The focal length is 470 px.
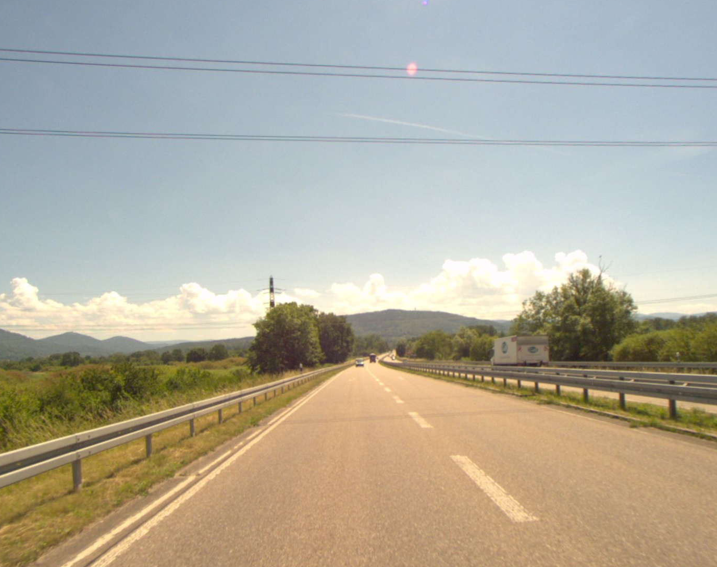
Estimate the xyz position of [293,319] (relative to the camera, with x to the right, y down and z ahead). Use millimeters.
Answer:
(-7882, 4433, 56716)

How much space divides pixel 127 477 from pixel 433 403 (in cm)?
1125

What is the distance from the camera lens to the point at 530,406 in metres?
14.2

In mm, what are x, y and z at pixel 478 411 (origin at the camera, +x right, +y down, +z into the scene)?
(3452, 3704, 13346)

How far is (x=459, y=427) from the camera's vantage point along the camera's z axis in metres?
10.4

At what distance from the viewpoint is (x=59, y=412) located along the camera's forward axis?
2011 cm

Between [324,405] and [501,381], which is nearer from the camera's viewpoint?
[324,405]

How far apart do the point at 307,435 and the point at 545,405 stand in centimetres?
784

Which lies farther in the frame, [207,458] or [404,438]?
[404,438]

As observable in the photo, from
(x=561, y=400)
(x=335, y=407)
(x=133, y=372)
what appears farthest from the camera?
(x=133, y=372)

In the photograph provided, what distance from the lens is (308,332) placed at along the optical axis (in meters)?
57.6

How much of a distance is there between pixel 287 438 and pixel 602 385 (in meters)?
8.54

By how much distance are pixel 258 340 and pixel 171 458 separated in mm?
59202

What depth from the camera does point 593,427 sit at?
33.1 feet

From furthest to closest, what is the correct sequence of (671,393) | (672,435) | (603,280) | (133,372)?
1. (603,280)
2. (133,372)
3. (671,393)
4. (672,435)

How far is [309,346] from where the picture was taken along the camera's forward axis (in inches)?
2371

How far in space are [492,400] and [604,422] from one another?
5995 mm

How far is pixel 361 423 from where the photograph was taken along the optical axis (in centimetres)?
1162

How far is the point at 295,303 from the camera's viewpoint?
62.1 m

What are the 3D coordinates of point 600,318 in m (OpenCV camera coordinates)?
(29.96, 4.54, 59.30)

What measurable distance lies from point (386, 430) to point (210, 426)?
4.59 meters

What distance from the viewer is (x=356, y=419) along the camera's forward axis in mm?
12488

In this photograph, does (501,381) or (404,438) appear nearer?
(404,438)
